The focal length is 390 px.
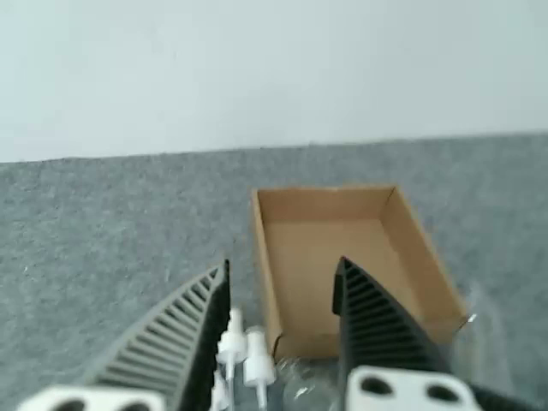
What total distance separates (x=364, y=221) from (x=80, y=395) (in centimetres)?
42.1

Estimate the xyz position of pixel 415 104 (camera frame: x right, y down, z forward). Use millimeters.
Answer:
(207, -152, 565)

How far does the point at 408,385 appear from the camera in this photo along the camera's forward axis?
0.234 feet

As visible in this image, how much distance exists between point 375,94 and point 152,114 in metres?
0.31

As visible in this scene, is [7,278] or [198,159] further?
[198,159]

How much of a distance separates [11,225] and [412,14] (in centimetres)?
51.8

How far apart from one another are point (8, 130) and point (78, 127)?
3.44 inches

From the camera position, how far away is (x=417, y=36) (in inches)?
19.18

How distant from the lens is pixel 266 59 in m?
0.49

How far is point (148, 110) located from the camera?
0.53m

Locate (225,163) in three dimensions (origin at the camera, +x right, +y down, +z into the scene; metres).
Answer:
(-0.066, -0.062, 0.525)

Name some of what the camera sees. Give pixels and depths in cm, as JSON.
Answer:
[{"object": "plain pale wall", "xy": [274, 69], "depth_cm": 50.8}]

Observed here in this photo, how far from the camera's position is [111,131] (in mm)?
538

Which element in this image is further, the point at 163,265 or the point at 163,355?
the point at 163,265

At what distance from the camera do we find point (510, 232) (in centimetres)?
46.6

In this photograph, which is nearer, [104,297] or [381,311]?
[381,311]

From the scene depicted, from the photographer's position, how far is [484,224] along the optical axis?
47.2 cm

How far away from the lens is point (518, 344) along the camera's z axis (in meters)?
0.37
